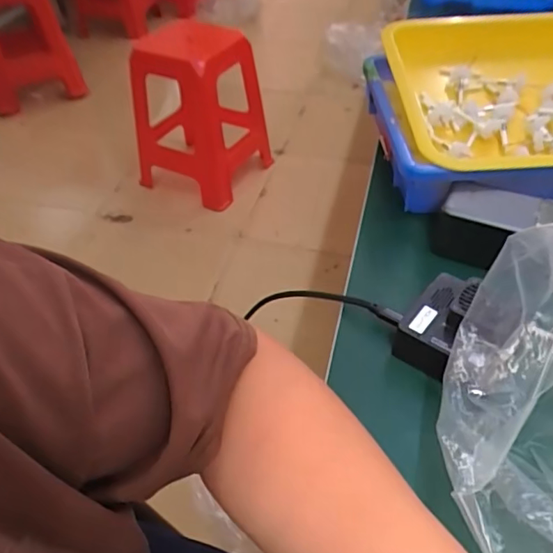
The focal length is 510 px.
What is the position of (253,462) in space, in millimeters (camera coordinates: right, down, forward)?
(-12, 93, 255)

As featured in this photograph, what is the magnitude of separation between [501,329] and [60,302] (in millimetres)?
269

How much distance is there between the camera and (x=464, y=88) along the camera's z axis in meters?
0.549

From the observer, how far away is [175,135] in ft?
6.179

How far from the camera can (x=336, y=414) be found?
27.7 centimetres

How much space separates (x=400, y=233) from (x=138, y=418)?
316 mm

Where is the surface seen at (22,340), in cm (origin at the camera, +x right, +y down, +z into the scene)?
(-10.3, 2.6, 20.5)

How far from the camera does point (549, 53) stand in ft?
1.954

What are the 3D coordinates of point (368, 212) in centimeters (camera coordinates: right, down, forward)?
(9.1, -6.3, 50.1)

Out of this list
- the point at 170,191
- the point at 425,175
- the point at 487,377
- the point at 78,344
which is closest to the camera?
the point at 78,344

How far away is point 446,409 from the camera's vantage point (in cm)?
30.4

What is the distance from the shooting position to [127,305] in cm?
25.9

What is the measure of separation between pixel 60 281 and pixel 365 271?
0.980 feet

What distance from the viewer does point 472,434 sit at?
289 mm

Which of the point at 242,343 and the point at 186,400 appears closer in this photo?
the point at 186,400

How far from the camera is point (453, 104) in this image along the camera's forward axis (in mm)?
519

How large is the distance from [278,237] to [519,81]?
1.049 metres

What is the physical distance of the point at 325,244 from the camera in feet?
4.973

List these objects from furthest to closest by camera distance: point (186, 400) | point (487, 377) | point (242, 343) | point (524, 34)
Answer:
point (524, 34)
point (487, 377)
point (242, 343)
point (186, 400)

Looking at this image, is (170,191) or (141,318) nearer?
(141,318)

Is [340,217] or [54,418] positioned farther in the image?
[340,217]

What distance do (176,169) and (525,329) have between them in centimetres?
146.8

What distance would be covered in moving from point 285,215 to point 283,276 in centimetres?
21.8
